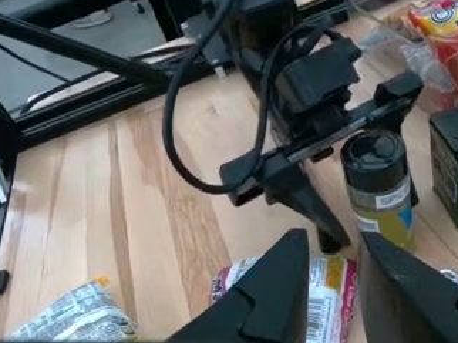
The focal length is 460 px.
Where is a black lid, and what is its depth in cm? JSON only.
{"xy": [374, 147], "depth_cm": 31.2}
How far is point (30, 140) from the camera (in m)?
0.648
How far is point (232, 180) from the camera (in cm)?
33.8
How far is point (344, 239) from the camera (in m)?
0.356
